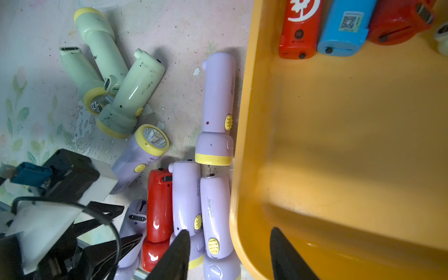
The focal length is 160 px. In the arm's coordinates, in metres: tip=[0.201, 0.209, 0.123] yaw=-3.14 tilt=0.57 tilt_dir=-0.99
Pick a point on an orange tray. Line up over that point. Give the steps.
Orange tray: pixel (339, 145)
Where the gripper would land: (243, 208)
Error right in the picture ~ 0.089 m
Error up in the picture ~ 0.052 m
Picture right, in the arm's axes = (cos(yaw), sin(yaw)) = (cos(-3.14), sin(-3.14)) = (-1.000, -0.002)
Picture up, in the arm's axes = (-sin(yaw), cos(yaw)) = (0.002, -1.000)
Move = error right * picture right + error up * picture up = 0.089 * (-1.000, -0.002) + 0.052 * (0.002, -1.000) = (-0.089, -0.052) m
Target = tip + move = (0.201, 0.209) + (-0.089, -0.052) = (0.112, 0.157) m
Length of the move = sqrt((-0.089)**2 + (-0.052)**2) = 0.103 m
Lined up to begin with (within 0.02 m)? 0.103 >= 0.02, so no
